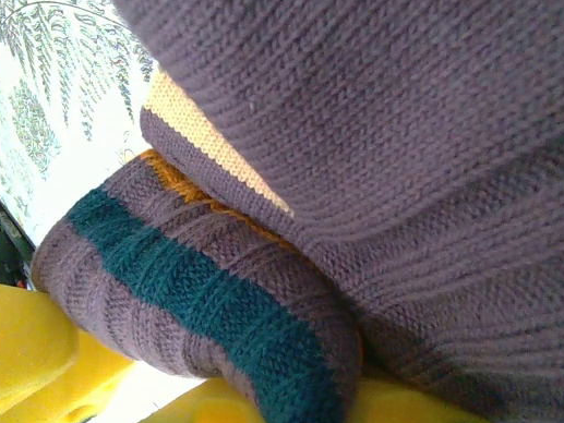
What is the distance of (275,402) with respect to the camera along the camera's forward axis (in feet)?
0.189

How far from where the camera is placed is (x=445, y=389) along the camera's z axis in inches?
2.66

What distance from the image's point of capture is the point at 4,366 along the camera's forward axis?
0.082 meters

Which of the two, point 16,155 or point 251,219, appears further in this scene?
point 16,155

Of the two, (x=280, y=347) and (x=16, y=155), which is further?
(x=16, y=155)

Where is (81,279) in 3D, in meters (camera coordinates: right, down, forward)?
(-0.039, 0.013, 0.084)

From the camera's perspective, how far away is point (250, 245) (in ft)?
0.244

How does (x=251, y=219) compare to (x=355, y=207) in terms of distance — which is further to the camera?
(x=251, y=219)

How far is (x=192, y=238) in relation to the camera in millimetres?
77

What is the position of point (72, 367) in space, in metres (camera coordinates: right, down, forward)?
(-0.054, 0.041, 0.111)

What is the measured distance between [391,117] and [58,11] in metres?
0.152

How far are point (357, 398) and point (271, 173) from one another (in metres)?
0.040

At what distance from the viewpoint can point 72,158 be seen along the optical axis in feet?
0.641

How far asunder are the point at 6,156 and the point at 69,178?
0.129 meters

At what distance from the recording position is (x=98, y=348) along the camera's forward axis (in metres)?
0.112

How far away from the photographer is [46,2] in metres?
0.159

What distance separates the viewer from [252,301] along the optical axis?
6.7 centimetres

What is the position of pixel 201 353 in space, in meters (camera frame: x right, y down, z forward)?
(-0.013, 0.023, 0.070)

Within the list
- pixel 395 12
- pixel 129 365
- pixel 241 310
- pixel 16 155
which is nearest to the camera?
pixel 395 12

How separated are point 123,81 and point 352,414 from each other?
116 millimetres

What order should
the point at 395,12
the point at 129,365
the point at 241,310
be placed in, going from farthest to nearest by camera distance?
the point at 129,365 → the point at 241,310 → the point at 395,12

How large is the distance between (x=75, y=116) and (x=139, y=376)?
0.474ft
